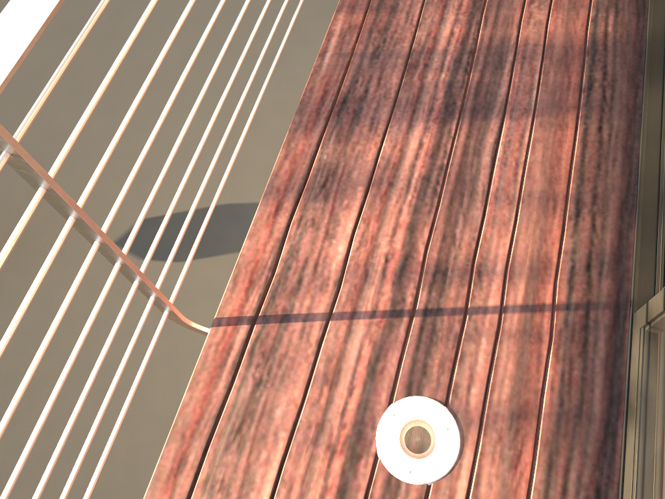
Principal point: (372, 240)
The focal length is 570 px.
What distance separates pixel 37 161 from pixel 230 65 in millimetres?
4402

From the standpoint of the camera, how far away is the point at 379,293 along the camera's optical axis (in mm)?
1334

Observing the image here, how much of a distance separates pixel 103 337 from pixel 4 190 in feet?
12.9

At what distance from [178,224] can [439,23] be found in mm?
10101

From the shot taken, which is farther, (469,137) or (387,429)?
(469,137)

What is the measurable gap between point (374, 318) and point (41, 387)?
10567 mm

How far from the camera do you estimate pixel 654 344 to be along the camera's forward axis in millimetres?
1155

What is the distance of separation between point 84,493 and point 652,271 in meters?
10.3

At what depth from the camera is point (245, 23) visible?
12924 mm

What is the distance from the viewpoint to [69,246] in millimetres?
10912

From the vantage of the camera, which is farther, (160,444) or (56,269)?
(56,269)

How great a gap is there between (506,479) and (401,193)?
70 centimetres

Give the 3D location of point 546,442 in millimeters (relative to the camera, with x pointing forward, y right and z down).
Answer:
(1181, 357, 415)

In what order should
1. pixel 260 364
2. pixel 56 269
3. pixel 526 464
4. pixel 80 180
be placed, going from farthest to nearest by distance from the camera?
1. pixel 80 180
2. pixel 56 269
3. pixel 260 364
4. pixel 526 464

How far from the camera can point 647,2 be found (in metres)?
1.74

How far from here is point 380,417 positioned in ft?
3.97

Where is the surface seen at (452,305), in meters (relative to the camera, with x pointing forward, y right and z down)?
(1.32, 0.18, 0.15)

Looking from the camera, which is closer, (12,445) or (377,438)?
(377,438)

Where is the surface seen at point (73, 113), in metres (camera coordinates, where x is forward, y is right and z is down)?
(12.12, -6.32, -2.69)

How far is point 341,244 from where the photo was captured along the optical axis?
4.57 ft

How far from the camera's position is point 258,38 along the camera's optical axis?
41.8ft

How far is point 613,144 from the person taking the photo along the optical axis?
151cm

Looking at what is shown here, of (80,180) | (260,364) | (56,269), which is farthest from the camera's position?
(80,180)
